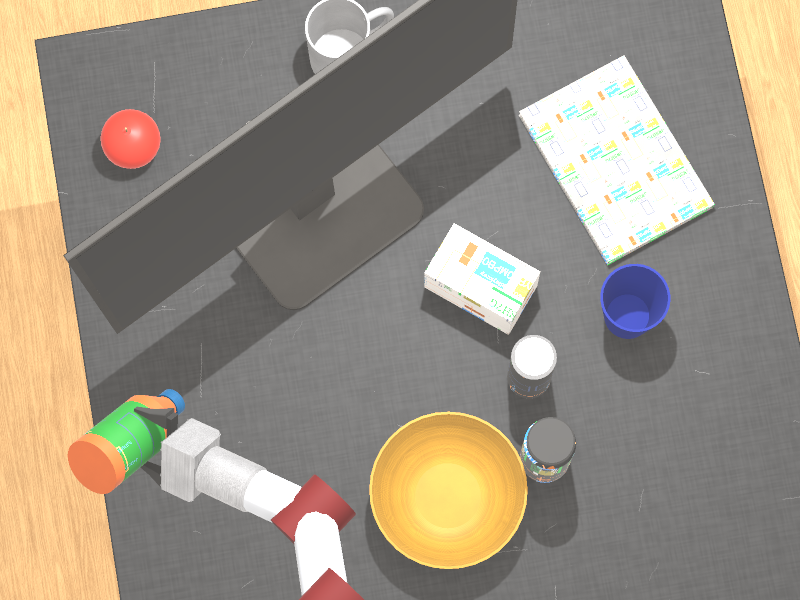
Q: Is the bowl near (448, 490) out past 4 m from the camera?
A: no
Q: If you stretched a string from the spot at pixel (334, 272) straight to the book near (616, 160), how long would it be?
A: around 0.38 m
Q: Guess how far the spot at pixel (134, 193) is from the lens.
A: around 2.70 m
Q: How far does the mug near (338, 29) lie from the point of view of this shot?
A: around 2.74 m
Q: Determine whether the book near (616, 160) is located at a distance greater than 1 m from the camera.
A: yes
